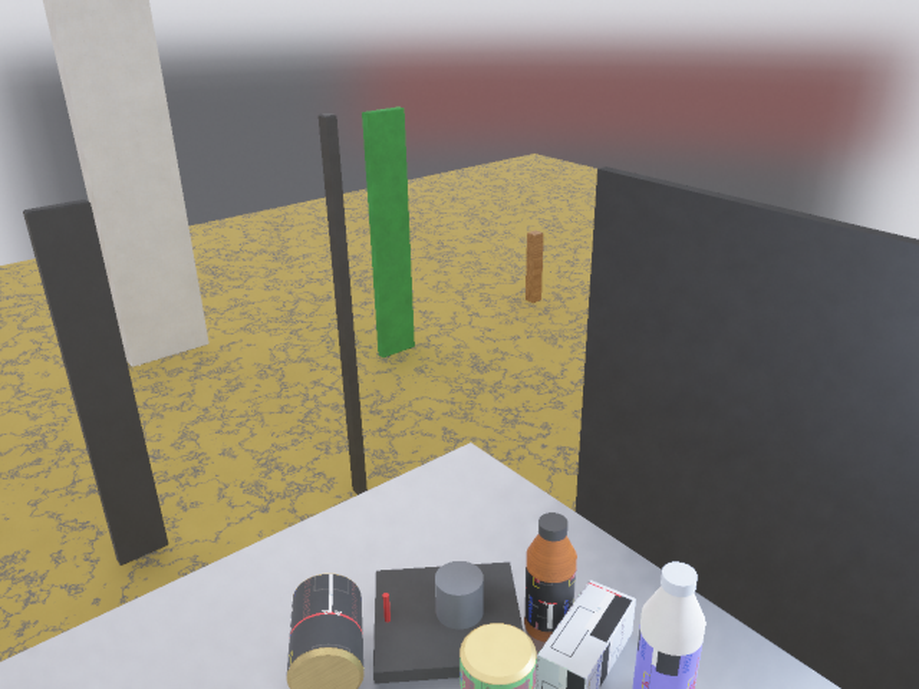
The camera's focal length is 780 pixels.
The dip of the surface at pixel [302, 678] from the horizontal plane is 90 degrees.
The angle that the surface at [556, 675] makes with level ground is 90 degrees.
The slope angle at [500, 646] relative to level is 0 degrees.
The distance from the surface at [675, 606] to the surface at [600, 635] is 12.3 centimetres.
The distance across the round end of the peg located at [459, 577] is 5.2 centimetres.
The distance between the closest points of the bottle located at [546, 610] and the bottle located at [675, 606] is 9.1 centimetres.
